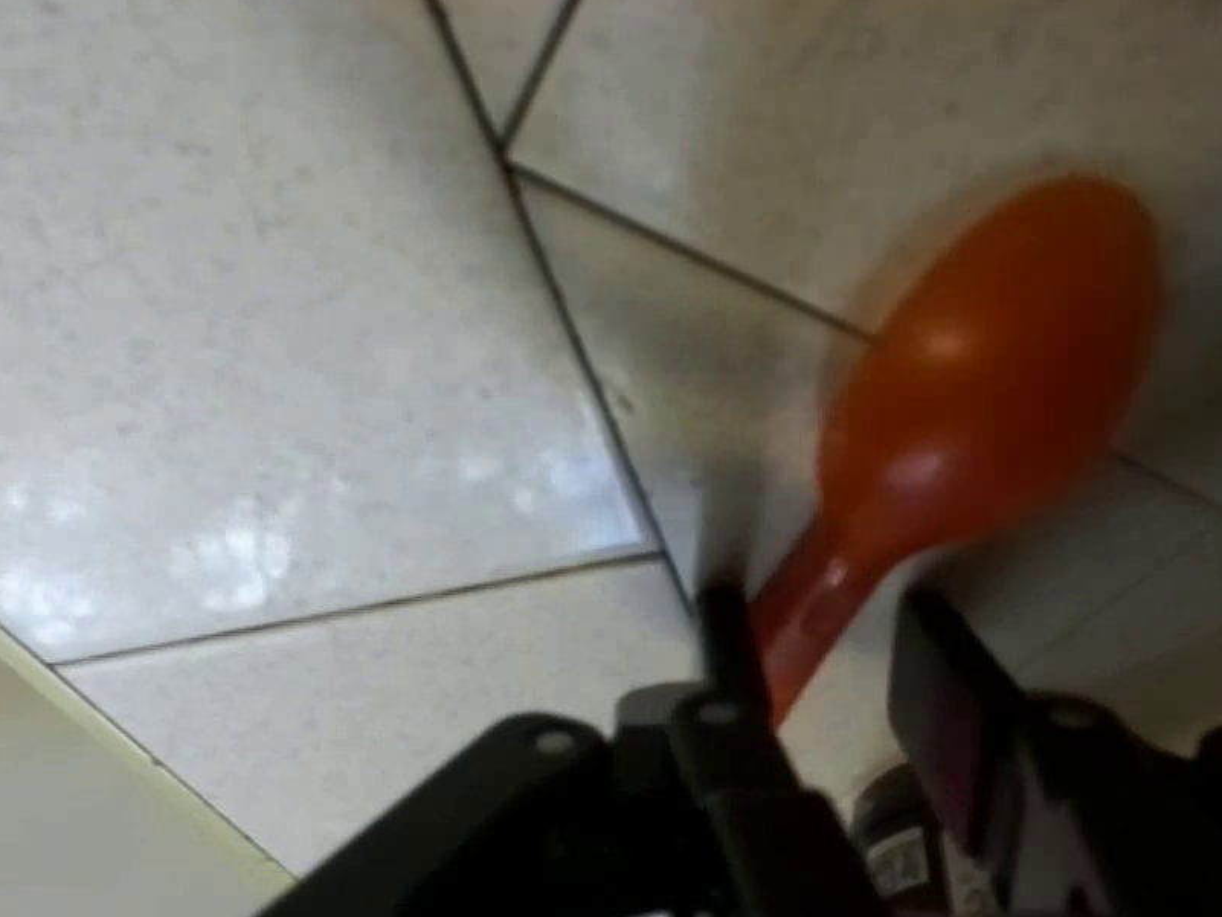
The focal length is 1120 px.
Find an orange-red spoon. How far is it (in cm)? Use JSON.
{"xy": [986, 376], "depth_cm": 12.5}
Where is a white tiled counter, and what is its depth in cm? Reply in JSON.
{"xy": [270, 345], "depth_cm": 13.5}
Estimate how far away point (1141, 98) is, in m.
0.111
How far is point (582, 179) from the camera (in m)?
0.118
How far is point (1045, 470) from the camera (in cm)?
13.3
